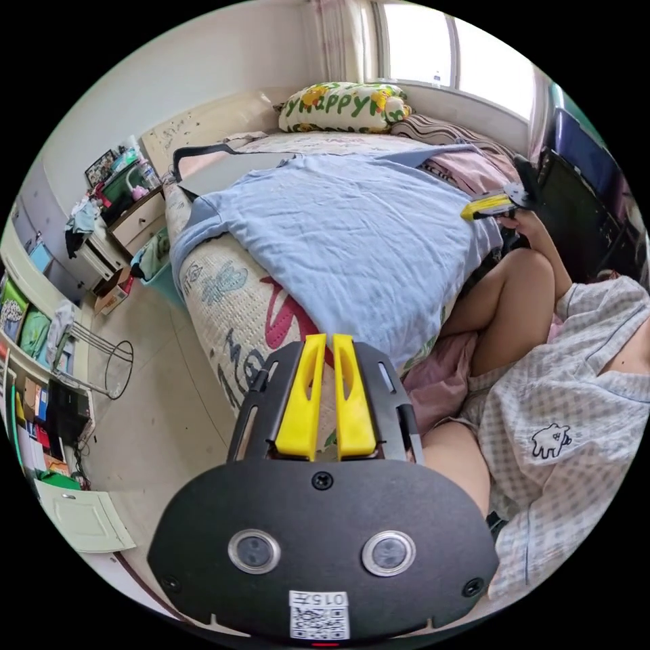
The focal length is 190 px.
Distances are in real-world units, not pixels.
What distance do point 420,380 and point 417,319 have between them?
320 mm

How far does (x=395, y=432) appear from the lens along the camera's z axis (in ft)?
0.208

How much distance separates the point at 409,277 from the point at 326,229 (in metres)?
0.143

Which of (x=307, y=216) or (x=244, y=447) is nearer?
(x=244, y=447)

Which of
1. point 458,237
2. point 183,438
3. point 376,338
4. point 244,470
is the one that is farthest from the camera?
point 183,438

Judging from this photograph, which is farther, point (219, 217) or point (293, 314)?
point (219, 217)

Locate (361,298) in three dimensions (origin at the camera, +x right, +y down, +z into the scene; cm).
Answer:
(3.7, -3.4, 20.2)

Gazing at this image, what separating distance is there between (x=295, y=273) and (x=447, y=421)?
0.461 m

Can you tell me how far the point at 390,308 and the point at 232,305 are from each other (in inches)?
7.56

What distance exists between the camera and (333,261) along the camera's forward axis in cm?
22.7

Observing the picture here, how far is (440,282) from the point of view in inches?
8.76

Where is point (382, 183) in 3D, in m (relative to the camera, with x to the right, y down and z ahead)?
(0.123, -0.330, 0.341)

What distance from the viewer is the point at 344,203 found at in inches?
11.77

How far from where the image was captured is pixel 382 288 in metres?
0.209

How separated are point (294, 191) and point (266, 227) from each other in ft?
0.506

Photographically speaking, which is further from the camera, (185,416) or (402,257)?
(185,416)

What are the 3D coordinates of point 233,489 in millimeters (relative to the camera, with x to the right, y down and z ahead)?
(-28, 47, 40)

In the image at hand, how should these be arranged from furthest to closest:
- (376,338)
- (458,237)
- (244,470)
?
1. (458,237)
2. (376,338)
3. (244,470)

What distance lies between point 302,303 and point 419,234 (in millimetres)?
214

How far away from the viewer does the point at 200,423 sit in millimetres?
573

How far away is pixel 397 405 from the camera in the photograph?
0.074m

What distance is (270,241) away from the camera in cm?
24.9

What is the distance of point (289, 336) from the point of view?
0.624 feet
